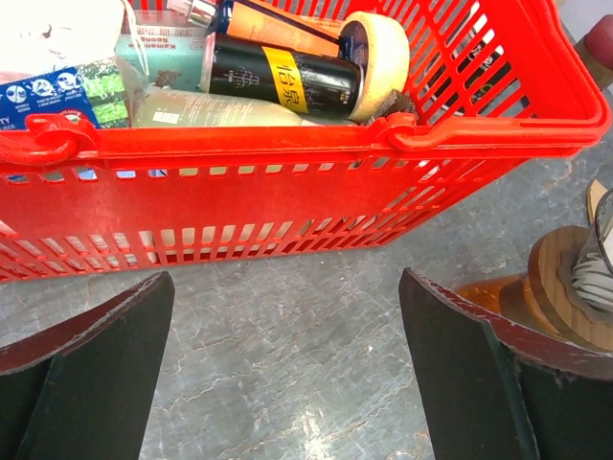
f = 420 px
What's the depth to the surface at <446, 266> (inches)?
Approximately 18.3 in

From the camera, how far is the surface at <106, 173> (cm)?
Approximately 19.8 cm

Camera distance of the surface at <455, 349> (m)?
Approximately 0.101 m

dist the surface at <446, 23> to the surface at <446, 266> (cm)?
Approximately 24.8 cm

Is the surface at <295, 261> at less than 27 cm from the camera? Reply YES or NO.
NO

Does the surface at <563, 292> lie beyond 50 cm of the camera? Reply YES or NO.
NO

